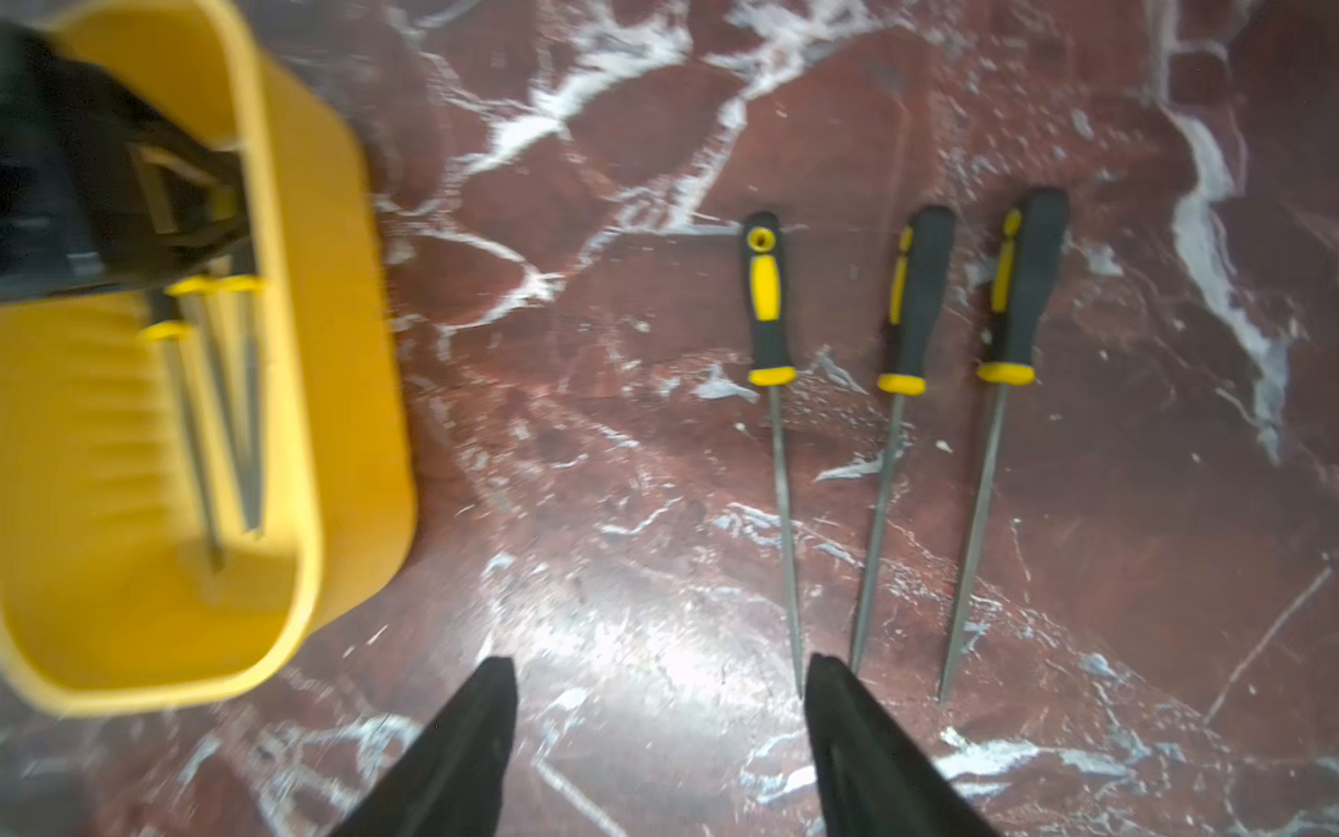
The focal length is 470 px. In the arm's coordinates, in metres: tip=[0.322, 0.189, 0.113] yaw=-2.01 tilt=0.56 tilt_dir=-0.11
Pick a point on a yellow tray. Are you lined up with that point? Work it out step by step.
Yellow tray: at (127, 632)
Where the gripper would land: (708, 561)
Error right in the picture ~ -0.253 m
Error up in the picture ~ -0.036 m
Picture right, in the arm's axes = (cos(yaw), sin(yaw)) = (cos(-2.01), sin(-2.01)) = (-0.425, -0.905)
Picture up, in the arm's axes = (-sin(yaw), cos(yaw)) = (0.905, -0.425)
Move = error right * picture right + error up * picture up = -0.253 * (-0.425, -0.905) + (-0.036) * (0.905, -0.425) = (0.075, 0.244) m
Target = tip + move = (0.322, 0.189) + (0.075, 0.244) = (0.397, 0.433) m
Length of the move = sqrt(0.075**2 + 0.244**2) = 0.255 m
Lined up (within 0.02 m)? 0.255 >= 0.02, so no
